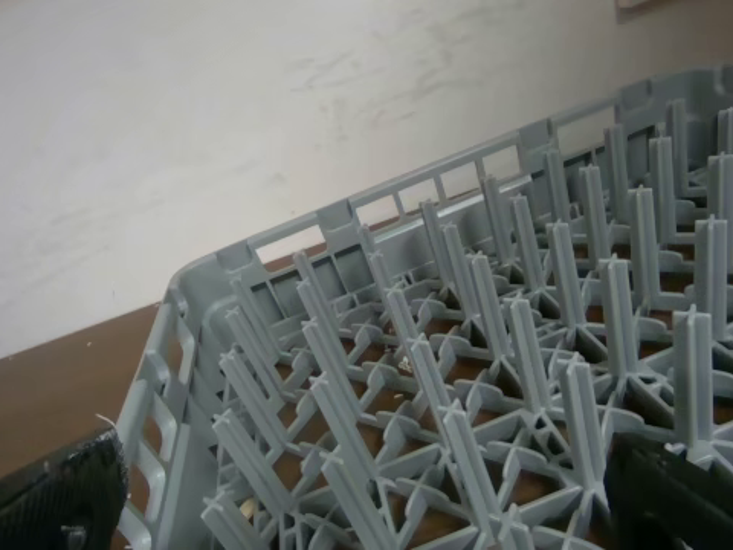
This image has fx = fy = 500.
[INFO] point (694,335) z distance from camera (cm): 20.3
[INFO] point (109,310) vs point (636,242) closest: point (636,242)
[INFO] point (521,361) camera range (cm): 26.9
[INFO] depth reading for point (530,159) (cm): 44.8
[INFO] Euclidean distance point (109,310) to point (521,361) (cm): 58.2
